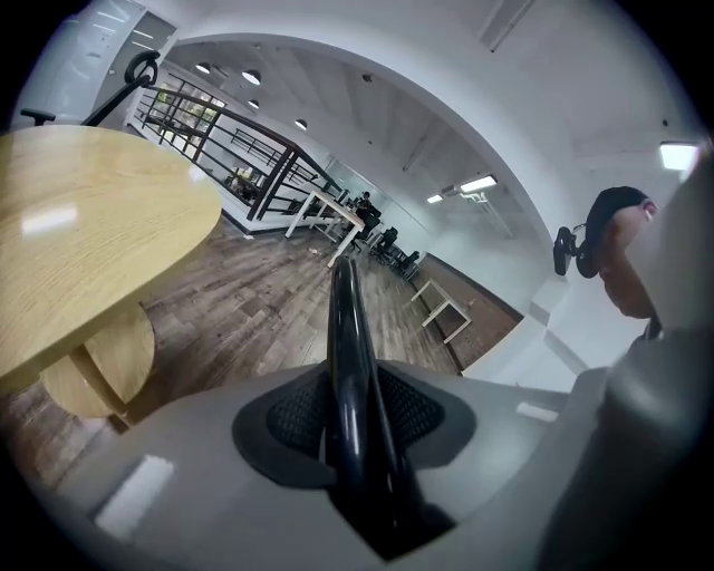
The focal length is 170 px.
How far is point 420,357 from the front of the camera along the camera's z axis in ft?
6.368

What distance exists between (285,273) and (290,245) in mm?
669

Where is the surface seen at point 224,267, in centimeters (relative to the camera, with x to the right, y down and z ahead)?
(-91.0, -9.9, 103.4)

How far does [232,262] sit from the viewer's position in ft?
3.683

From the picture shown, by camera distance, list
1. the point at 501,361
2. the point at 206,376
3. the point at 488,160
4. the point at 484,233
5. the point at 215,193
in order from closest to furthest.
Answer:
1. the point at 215,193
2. the point at 206,376
3. the point at 488,160
4. the point at 501,361
5. the point at 484,233

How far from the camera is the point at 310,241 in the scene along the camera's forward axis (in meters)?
2.628

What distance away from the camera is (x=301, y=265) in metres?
1.807

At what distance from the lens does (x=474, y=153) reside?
262.8 cm

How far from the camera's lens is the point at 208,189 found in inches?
8.77

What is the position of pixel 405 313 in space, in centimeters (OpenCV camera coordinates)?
(96.9, 60.0, 293.1)

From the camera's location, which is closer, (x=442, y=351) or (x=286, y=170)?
(x=286, y=170)

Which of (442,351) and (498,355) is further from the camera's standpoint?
(442,351)

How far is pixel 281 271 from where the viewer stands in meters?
1.478

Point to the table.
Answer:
[78, 234]

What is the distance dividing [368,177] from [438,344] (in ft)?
18.317

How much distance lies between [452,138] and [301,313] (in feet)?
14.979

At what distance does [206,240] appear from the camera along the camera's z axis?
0.165 meters

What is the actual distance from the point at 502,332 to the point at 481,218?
156.92 inches
